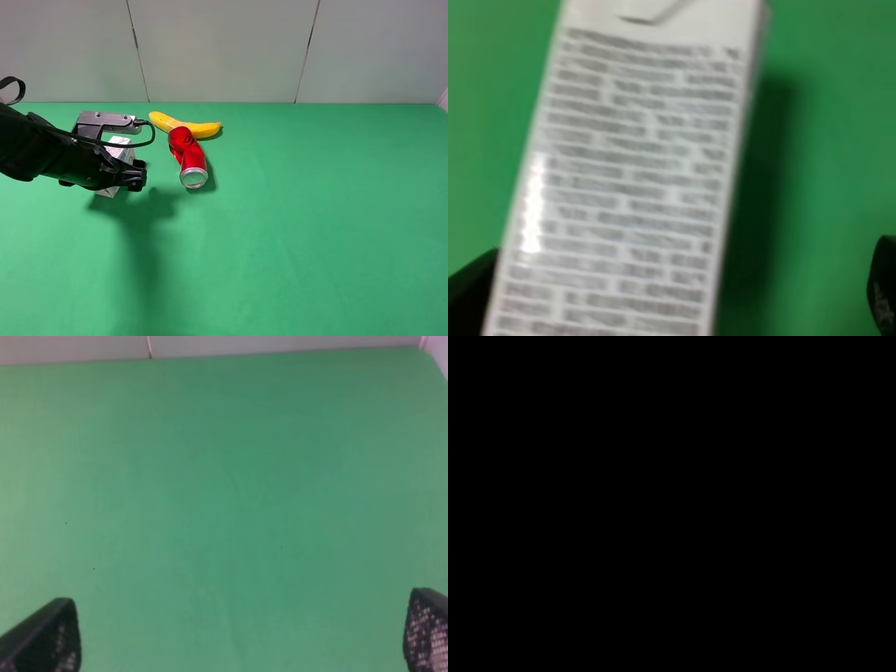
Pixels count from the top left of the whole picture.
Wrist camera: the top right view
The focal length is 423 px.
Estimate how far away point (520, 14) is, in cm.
15.1
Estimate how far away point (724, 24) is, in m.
0.087
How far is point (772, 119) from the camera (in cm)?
14.5
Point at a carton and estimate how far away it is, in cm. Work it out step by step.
Location: (637, 182)
Edges: (525, 151), (732, 186)
Apparent size = sqrt((732 - 525)^2 + (186 - 151)^2) = 210 px
True size: about 4.0 cm
Depth = focal length * true size / apparent size = 423 * 4.0 / 210 = 8.1 cm
